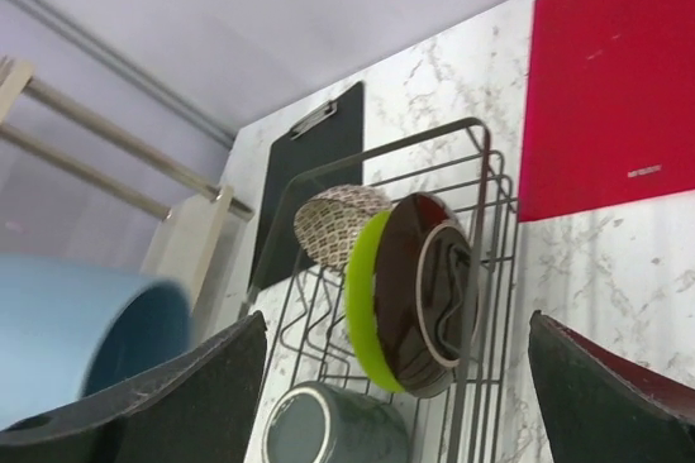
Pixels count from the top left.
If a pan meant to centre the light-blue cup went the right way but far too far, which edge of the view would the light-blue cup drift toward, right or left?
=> right
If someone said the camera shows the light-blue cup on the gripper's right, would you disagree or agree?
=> disagree
